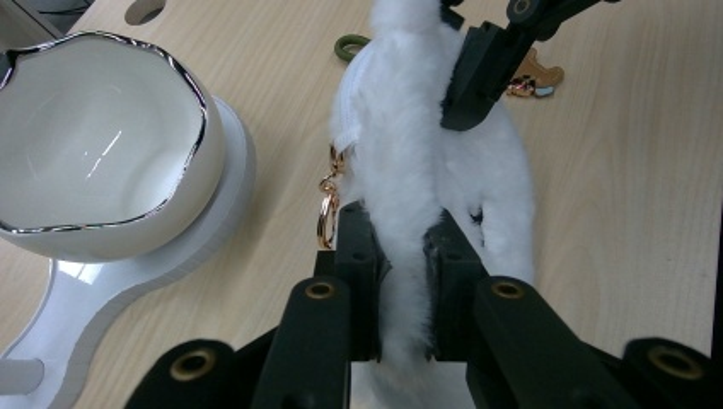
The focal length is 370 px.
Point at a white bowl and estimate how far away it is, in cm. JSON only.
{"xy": [111, 132], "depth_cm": 24.7}
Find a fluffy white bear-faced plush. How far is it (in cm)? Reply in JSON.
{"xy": [425, 169], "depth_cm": 10.0}
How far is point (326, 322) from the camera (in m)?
0.062
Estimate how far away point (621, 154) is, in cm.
22.5
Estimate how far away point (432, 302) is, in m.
0.084
